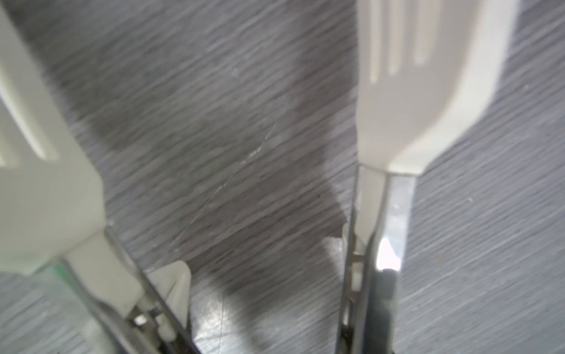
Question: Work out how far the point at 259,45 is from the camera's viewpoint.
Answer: approximately 79 millimetres

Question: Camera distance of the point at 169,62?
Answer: approximately 76 millimetres

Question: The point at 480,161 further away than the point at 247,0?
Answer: yes

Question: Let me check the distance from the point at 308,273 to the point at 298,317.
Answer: approximately 20 millimetres

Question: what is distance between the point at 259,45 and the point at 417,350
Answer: approximately 138 millimetres

